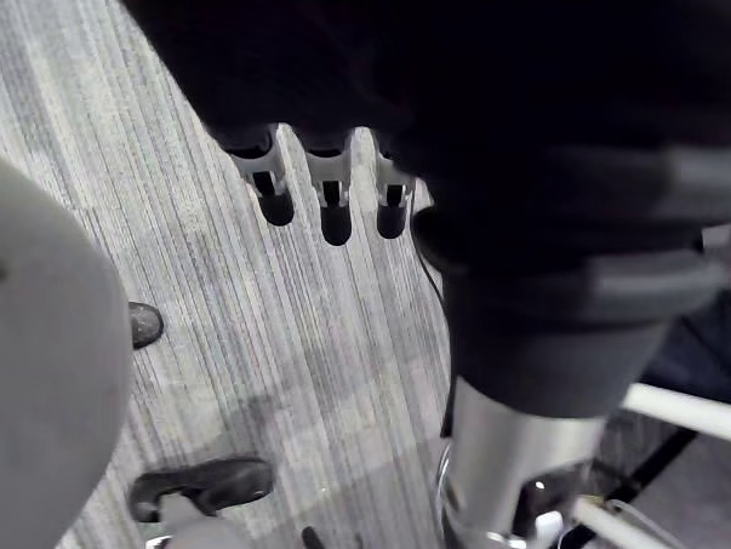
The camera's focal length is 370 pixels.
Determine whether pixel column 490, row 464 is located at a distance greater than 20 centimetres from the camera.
no

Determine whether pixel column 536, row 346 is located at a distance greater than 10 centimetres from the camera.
no

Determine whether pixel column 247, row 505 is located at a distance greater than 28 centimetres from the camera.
yes

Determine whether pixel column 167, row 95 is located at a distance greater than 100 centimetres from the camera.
no

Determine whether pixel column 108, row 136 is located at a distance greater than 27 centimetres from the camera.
yes

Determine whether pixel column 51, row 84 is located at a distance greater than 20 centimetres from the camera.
yes

